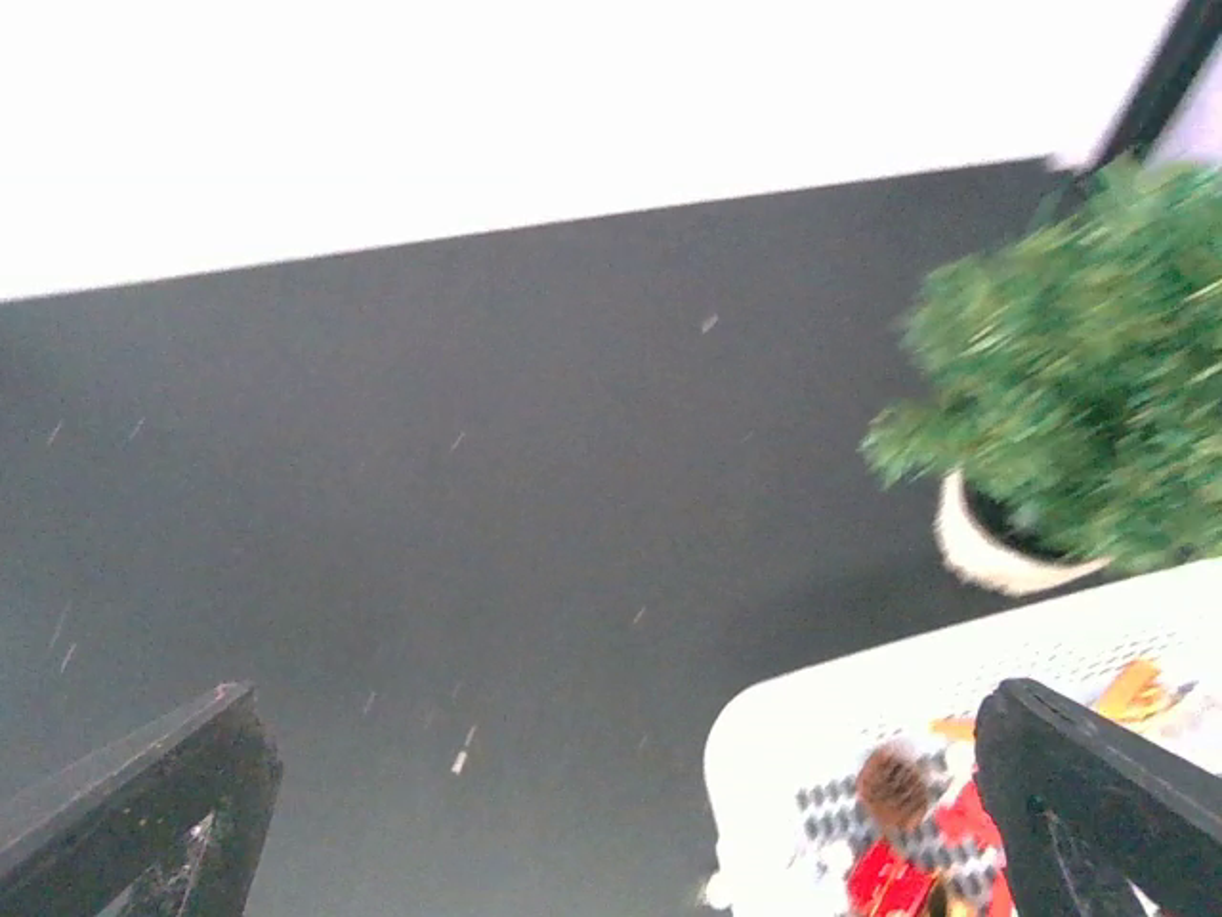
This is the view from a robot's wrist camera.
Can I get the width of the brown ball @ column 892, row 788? Around 0.04m across.
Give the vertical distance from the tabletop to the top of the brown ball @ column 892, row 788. It reaches 0.05m.
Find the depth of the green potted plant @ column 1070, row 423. Close to 0.32m.
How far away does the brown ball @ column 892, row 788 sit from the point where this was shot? I'd say 0.41m.
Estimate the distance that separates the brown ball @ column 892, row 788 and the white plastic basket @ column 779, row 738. roughly 0.07m
